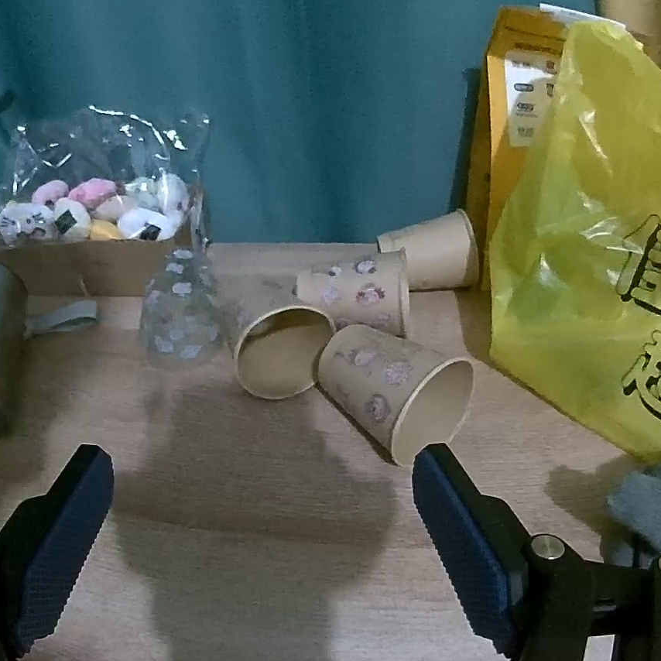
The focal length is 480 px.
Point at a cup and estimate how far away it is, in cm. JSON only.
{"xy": [409, 395], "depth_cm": 24.0}
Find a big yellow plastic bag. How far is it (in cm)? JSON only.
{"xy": [628, 291], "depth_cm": 24.1}
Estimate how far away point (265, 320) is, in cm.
32.8
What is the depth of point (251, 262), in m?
0.499
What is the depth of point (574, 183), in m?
0.245
